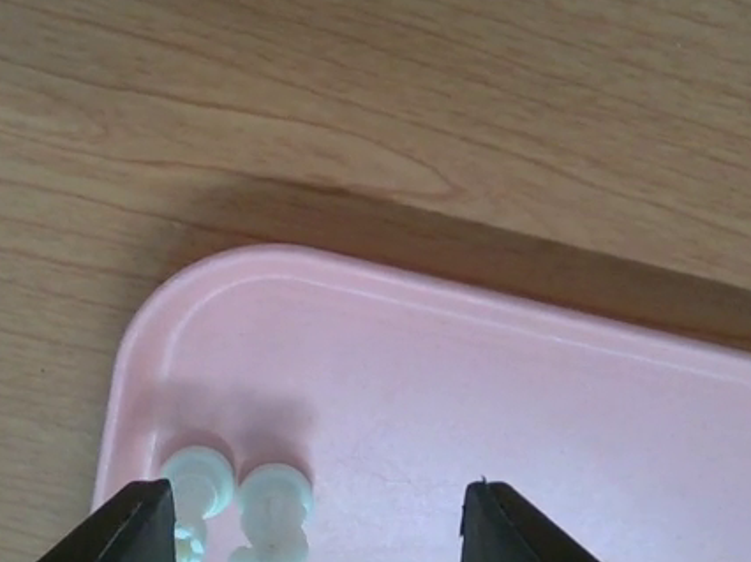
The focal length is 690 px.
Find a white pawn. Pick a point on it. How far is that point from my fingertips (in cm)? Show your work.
Where the fingertips would meet: pixel (321, 524), depth ≈ 9.5 cm
White pawn: pixel (274, 497), depth ≈ 16.2 cm
Forward = object depth - fingertip depth = 16.2 - 9.5 = 6.7 cm
Right of the fingertips ≈ -1.1 cm
Down from the fingertips ≈ 1.8 cm
Total distance = √(forward² + right² + down²) = √(6.7² + (-1.1)² + 1.8²) = 7.0 cm
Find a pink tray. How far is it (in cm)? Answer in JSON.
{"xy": [720, 474], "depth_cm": 16.2}
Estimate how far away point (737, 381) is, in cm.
15.5
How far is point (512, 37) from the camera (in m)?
0.137
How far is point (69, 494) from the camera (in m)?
0.169
